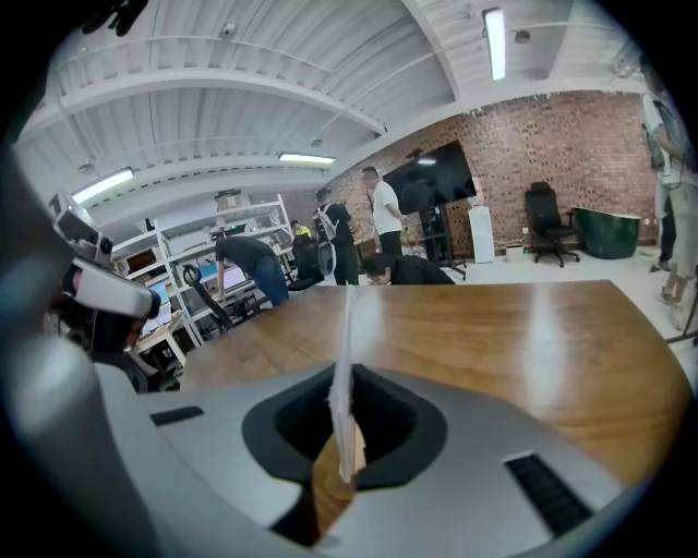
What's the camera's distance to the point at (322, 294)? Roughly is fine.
0.6 meters
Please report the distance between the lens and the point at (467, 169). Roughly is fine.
1.4 meters
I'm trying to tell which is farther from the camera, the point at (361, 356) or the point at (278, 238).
The point at (278, 238)
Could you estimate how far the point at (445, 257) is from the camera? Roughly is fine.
2.6 meters
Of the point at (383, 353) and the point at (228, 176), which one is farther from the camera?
The point at (228, 176)
